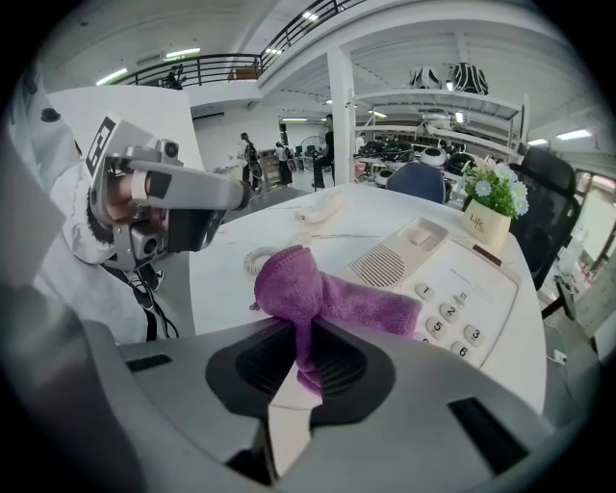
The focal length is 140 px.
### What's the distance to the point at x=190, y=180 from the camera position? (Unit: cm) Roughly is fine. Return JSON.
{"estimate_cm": 8}

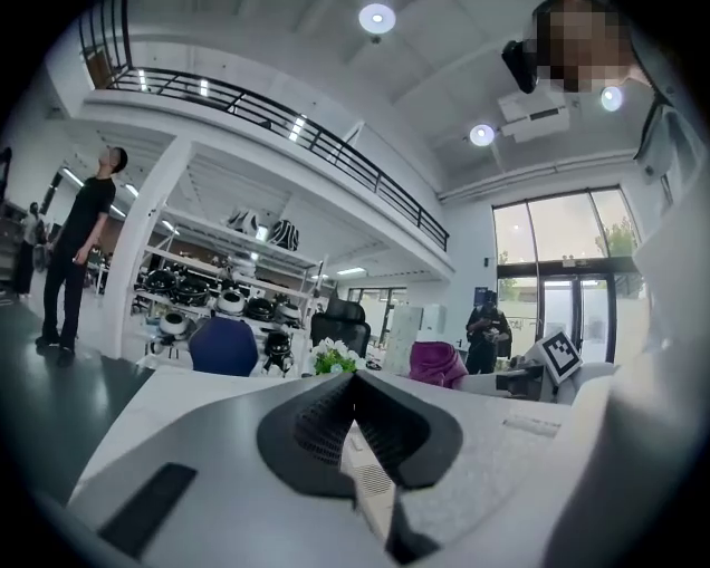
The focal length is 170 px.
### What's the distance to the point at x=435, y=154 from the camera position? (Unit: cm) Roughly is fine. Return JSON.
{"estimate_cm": 377}

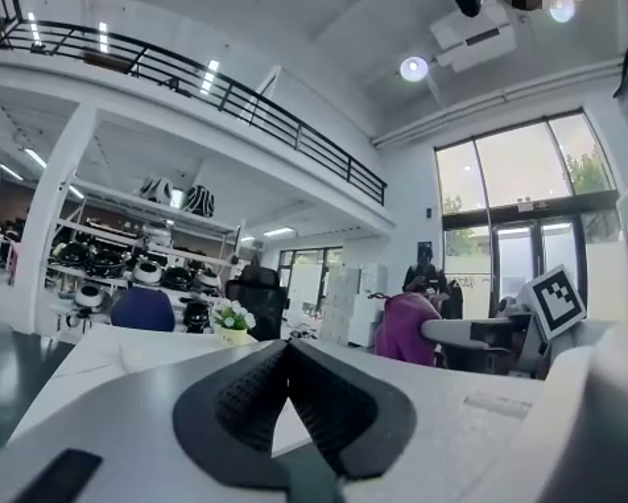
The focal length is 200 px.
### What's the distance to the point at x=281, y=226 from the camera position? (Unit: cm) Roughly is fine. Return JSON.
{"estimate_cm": 499}

